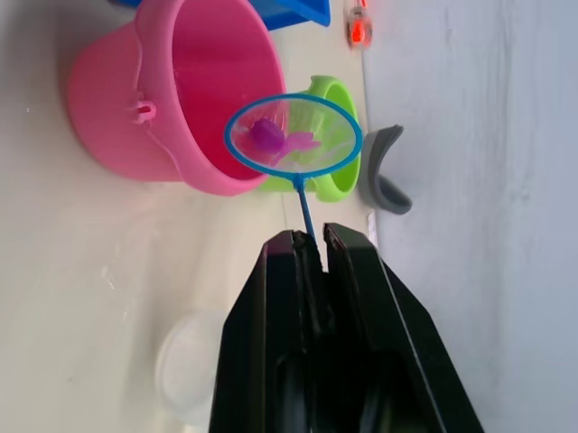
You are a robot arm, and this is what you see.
distant one of point (499, 382), the pink fish @ (267, 136):
point (499, 382)
camera-nearest of point (527, 66) and point (386, 235):
point (527, 66)
farther from lens, point (402, 47) or point (85, 281):
point (402, 47)
camera-nearest of point (247, 117) and point (470, 51):
point (247, 117)
